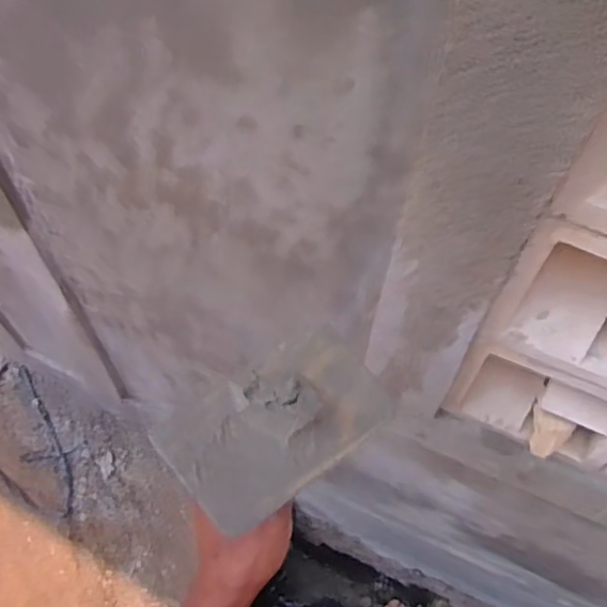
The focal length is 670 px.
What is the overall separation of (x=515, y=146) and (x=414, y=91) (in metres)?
0.077

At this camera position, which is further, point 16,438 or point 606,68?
point 16,438

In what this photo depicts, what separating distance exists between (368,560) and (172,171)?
1.199 metres

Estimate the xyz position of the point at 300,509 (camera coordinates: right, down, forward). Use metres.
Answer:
(-0.006, 0.459, 1.478)

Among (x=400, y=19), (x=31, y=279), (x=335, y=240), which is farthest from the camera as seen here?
(x=31, y=279)

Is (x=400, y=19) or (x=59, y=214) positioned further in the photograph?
(x=59, y=214)

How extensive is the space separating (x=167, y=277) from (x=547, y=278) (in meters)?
0.471

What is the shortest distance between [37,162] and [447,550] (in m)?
1.027

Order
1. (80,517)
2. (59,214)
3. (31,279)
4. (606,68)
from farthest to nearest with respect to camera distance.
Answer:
(80,517) → (31,279) → (59,214) → (606,68)

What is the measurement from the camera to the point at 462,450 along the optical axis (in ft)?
2.821

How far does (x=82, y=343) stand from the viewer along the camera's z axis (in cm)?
123.8

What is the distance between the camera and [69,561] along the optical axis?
4.516 feet

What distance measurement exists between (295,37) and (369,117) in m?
0.077

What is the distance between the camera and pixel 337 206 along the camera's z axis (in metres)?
0.595

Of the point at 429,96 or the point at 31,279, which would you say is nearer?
the point at 429,96

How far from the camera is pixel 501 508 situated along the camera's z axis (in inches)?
41.56

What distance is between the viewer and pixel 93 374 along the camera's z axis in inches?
52.74

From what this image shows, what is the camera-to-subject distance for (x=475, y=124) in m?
0.443

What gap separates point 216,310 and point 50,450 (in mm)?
791

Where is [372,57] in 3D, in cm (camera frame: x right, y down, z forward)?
(4.6, -16.3, 44.9)

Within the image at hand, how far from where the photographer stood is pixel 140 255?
84.9 cm

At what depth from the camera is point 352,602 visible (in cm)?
171.8

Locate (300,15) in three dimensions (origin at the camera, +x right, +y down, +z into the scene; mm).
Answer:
(-2, -190, 448)
